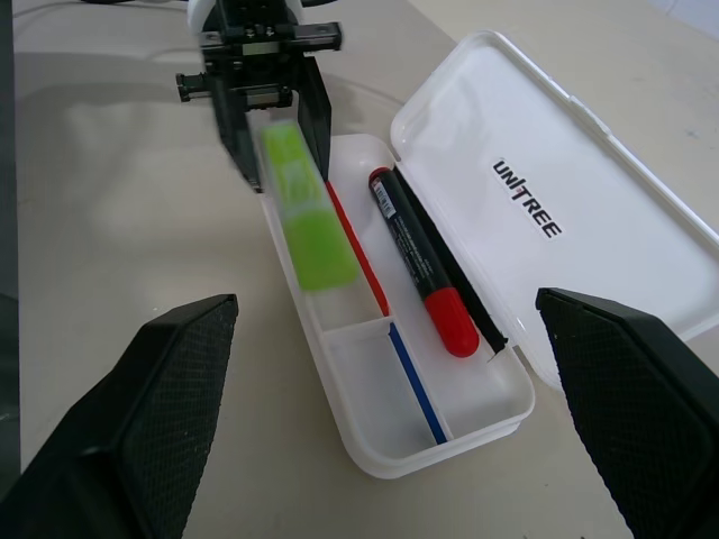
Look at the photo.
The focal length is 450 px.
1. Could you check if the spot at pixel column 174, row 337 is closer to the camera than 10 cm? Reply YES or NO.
YES
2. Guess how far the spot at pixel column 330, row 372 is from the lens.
19.1 cm
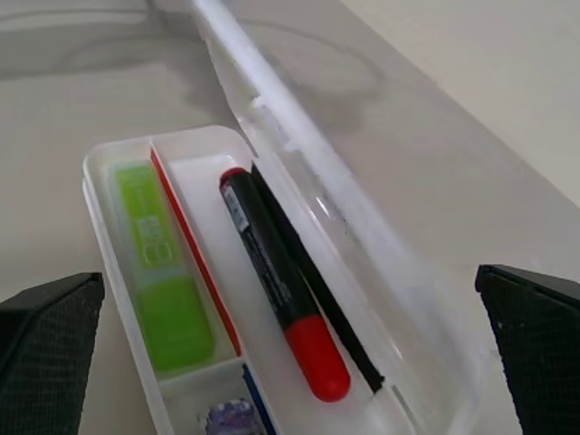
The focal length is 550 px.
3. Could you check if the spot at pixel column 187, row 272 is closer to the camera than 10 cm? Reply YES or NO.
NO
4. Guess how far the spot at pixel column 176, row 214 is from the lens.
26.6 cm
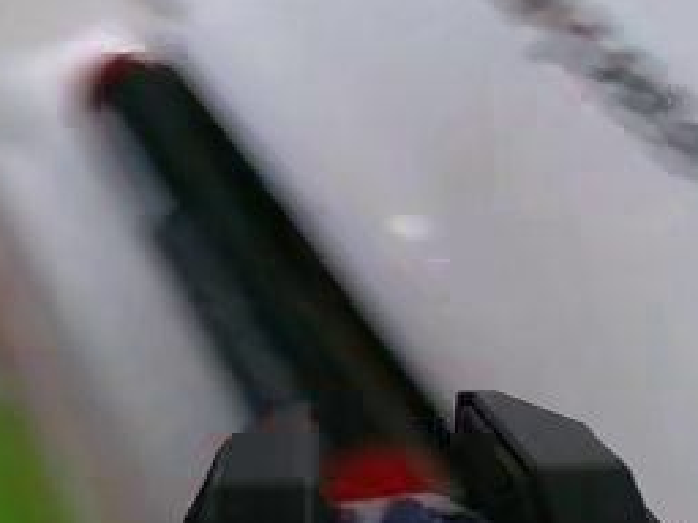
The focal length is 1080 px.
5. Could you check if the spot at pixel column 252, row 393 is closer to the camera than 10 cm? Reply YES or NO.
NO
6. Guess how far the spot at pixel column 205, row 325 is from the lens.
17.8 cm
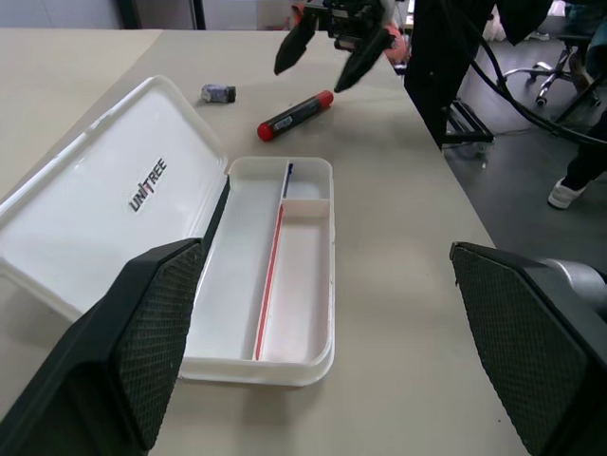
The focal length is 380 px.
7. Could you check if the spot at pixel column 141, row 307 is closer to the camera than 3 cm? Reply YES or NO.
NO
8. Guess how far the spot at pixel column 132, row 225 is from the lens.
20.5 cm
